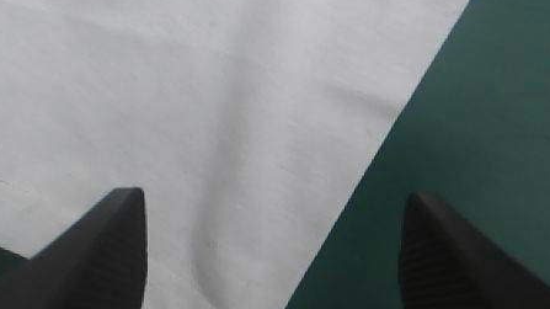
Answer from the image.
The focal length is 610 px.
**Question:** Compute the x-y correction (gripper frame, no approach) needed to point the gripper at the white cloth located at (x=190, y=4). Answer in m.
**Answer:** 0.028 left and 0.021 up

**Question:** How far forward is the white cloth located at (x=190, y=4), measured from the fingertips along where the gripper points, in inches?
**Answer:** 4.1

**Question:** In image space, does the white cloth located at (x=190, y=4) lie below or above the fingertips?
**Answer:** above

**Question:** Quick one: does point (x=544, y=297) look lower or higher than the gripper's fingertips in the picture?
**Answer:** lower

